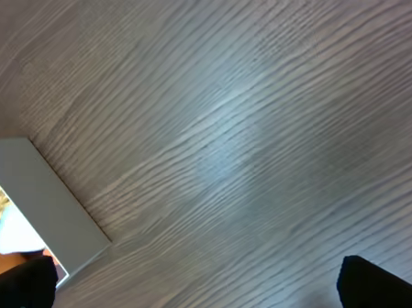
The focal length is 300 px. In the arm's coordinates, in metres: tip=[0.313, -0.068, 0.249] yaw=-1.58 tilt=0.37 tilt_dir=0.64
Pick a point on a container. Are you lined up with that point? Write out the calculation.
Container: pixel (40, 196)
Spot straight below the gripper: (245, 164)
Offset right in the image ≈ -0.246 m
Offset up in the image ≈ -0.044 m
Image right, in the arm's axes = (cos(yaw), sin(yaw)) = (cos(-1.58), sin(-1.58)) = (-0.009, -1.000)
Image up, in the arm's axes = (-sin(yaw), cos(yaw)) = (1.000, -0.009)
Move = offset right × image right + offset up × image up = -0.246 × (-0.009, -1.000) + (-0.044) × (1.000, -0.009) = (-0.042, 0.246) m
Target = tip + move = (0.313, -0.068) + (-0.042, 0.246) = (0.271, 0.178) m
Distance to move = √((-0.042)² + 0.246²) = 0.250 m
Lined up (within 0.02 m)? 0.250 ≥ 0.02, so no
